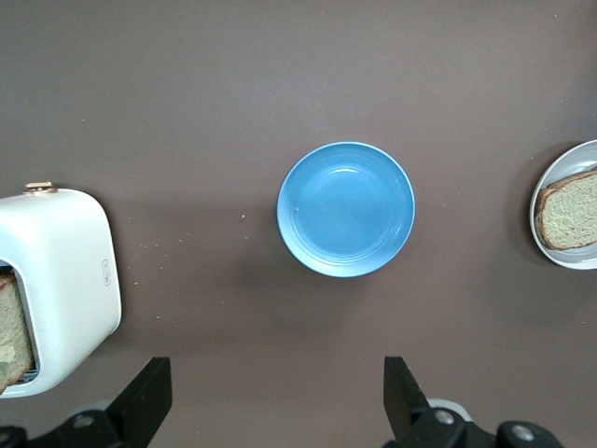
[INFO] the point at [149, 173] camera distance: 52 centimeters
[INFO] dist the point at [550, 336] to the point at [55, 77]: 86 centimeters
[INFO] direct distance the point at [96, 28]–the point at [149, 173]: 20 centimeters
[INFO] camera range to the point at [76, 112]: 50 centimeters
